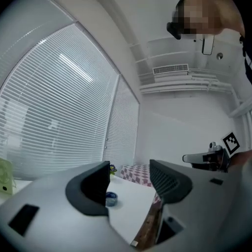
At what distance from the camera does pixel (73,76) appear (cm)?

Roughly 48.6cm from the viewpoint.

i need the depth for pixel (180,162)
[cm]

Roughly 126.8cm.

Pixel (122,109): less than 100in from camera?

Yep.

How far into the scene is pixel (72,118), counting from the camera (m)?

Approximately 0.526m.

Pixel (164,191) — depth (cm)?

The depth is 5.6cm.

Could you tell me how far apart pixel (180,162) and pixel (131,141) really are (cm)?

Around 117.6cm.

